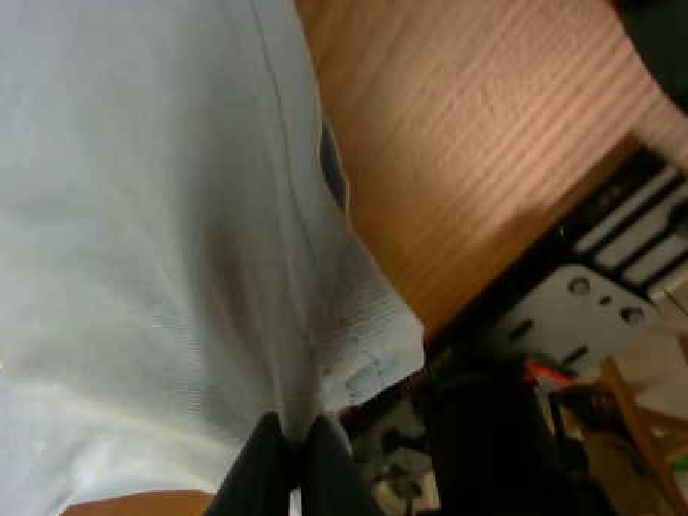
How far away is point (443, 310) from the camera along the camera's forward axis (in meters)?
0.269

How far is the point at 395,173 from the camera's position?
0.765 ft

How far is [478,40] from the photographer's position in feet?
0.650

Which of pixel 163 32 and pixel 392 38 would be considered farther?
pixel 392 38

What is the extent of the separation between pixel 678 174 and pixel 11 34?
0.897 ft

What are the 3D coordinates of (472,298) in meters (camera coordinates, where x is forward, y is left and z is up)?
(0.266, -0.066, -0.021)

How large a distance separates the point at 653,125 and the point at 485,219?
0.079m

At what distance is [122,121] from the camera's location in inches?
7.22

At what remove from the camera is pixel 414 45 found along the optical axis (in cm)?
19.7

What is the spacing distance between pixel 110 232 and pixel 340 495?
18.5 cm

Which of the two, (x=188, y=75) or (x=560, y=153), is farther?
(x=560, y=153)

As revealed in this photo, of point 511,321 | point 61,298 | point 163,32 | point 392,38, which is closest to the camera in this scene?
point 163,32

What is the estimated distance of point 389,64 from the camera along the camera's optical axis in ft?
0.660

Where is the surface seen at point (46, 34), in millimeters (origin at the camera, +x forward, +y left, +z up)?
(169, 108, 82)

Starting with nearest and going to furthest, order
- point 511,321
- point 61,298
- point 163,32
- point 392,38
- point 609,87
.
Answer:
point 163,32 < point 392,38 < point 609,87 < point 61,298 < point 511,321

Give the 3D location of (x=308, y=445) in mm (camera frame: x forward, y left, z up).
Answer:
(79, 6, -30)

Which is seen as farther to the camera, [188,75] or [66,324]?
[66,324]

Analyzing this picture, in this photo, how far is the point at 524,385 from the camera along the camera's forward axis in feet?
0.963

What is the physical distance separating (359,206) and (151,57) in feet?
0.378

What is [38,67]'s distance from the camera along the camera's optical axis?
0.177 metres

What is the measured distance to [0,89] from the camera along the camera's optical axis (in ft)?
0.601

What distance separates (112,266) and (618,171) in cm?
23.8

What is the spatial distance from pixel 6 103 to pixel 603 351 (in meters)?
0.319
